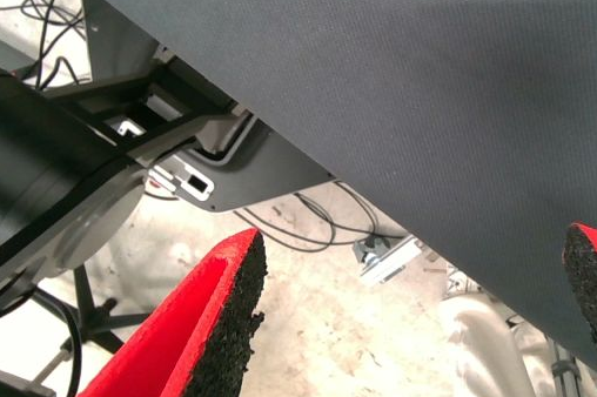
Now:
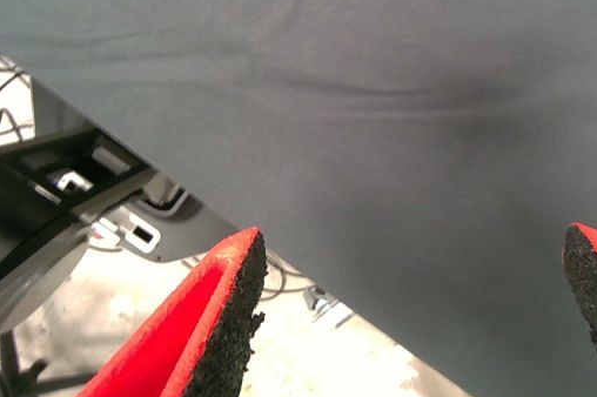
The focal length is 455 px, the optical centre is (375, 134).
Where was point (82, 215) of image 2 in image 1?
[138, 159]
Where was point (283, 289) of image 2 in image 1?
[333, 242]
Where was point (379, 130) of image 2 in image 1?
[492, 21]
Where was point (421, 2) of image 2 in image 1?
out of view
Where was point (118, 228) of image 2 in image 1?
[173, 177]
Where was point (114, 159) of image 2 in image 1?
[166, 107]
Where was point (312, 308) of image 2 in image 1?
[361, 261]
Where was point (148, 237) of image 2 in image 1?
[202, 187]
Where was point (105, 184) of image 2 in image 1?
[158, 130]
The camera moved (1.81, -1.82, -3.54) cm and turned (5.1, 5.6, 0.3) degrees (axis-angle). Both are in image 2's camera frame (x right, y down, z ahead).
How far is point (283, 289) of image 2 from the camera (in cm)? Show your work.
In image 1: (333, 242)
Lens distortion: small
Without the rotation = (333, 242) rotated by (-5.1, -5.6, -0.3) degrees = (287, 288)
Parallax in x = 287 − 283 = 4 px, too small to triangulate
Depth by eye ≈ 133.5 cm
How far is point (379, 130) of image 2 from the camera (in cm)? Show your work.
In image 1: (492, 21)
Lens distortion: small
Without the rotation = (492, 21) rotated by (-5.1, -5.6, -0.3) degrees = (443, 65)
Parallax in y = 65 − 130 = -65 px
Pixels from centre = 65 − 134 = -69 px
Depth = (focal length × move down − pixels from centre × move ahead) / parallax = (455 × (-1.82) − (-69) × (-3.54)) / (-65) = (-828.1 − 244.26) / (-65) = -1072.36 / (-65) = 16.5 cm
